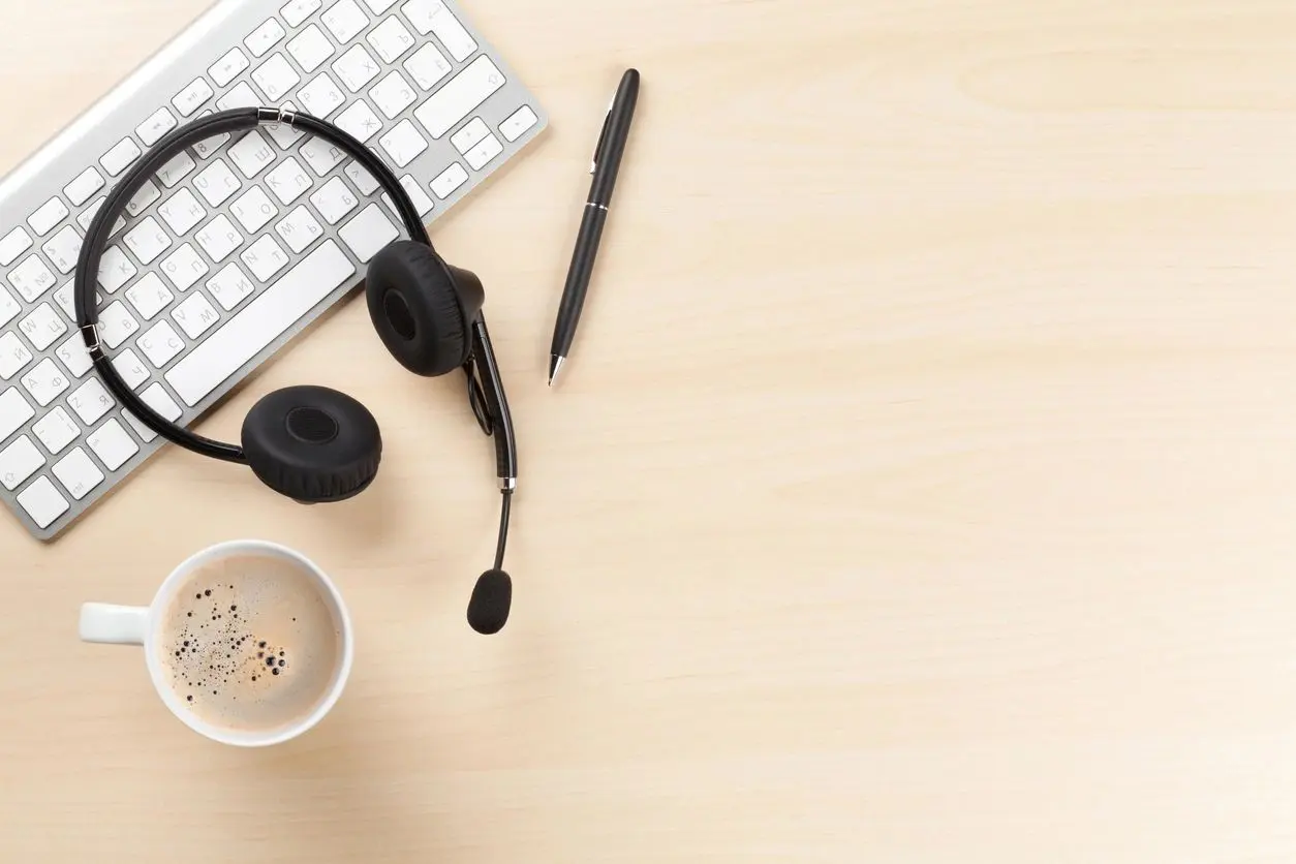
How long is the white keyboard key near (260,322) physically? Around 8.9 cm, longest side.
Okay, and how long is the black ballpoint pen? It's 13.7 cm long.
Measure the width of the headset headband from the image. 13.8 cm, roughly.
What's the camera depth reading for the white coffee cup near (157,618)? Around 65.4 cm.
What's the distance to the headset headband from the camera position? The depth is 68.1 cm.
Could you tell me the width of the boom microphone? 1.4 cm
